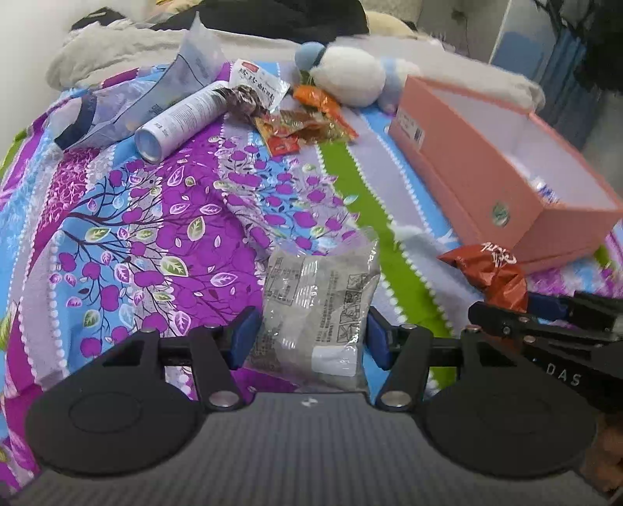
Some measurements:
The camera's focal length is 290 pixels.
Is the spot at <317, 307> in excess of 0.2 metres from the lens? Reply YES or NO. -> NO
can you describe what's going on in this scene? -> a gripper is reaching over a bed or similar surface covered with a colourful patterned cloth in purple, blue and green. various packets, a white tube or bottle, a plush toy and an open box are scattered on it. some dark and pale fabric is piled up at the back.
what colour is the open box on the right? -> the open box is a salmon pink colour.
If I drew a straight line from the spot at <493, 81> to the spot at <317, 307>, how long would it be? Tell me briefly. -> Somewhere around 1.06 metres.
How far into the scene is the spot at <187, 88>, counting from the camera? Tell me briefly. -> Estimated at 0.38 metres.
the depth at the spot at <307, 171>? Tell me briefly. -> Roughly 0.38 metres from the viewpoint.
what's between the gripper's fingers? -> a clear plastic packet with printed text
